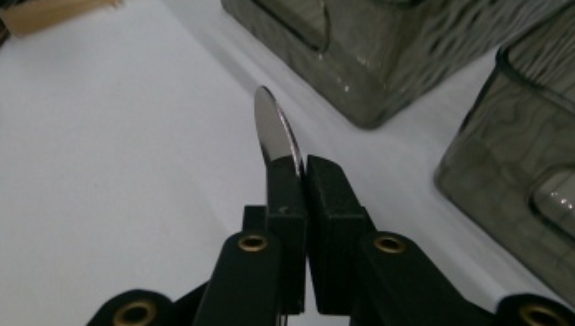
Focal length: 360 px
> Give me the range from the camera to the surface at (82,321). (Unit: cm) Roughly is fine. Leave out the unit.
15
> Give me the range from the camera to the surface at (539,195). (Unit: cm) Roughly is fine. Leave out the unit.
13
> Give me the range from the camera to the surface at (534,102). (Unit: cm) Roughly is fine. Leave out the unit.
11
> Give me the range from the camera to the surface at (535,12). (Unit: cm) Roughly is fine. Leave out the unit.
22
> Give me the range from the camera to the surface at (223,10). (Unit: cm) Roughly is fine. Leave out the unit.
25
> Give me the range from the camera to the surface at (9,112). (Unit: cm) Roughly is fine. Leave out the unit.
21
